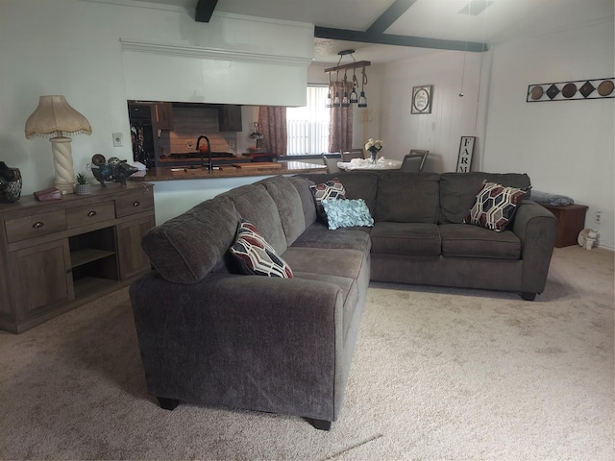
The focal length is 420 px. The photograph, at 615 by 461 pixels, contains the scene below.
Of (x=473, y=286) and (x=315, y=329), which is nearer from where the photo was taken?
(x=315, y=329)

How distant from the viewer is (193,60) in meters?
4.23

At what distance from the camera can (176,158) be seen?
5914mm

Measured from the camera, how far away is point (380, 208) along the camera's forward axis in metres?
3.89

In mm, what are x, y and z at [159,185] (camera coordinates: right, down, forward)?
(-1451, -437, 4098)

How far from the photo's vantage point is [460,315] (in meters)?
3.00

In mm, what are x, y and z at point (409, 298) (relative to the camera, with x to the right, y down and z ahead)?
(807, 535, 3309)

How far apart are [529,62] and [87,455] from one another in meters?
5.99

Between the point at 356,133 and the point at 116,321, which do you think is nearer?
the point at 116,321

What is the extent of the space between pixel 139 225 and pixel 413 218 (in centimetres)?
242

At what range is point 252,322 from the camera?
5.74 feet

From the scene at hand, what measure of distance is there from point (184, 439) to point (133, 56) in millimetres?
3450

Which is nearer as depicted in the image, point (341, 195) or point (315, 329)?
point (315, 329)

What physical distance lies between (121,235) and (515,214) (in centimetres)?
323

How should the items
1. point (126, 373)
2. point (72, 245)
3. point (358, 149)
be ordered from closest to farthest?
1. point (126, 373)
2. point (72, 245)
3. point (358, 149)

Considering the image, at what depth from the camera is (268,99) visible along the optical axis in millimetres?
4719

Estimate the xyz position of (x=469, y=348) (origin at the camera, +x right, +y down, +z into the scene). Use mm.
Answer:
(987, 718, 2557)

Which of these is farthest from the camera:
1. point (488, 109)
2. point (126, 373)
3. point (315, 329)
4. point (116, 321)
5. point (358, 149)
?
point (358, 149)

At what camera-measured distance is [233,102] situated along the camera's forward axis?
4.53 m

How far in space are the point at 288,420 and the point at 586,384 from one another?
5.15ft

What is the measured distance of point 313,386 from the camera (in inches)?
70.4

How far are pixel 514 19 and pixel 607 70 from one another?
49.9 inches

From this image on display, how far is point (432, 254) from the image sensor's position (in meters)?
3.33
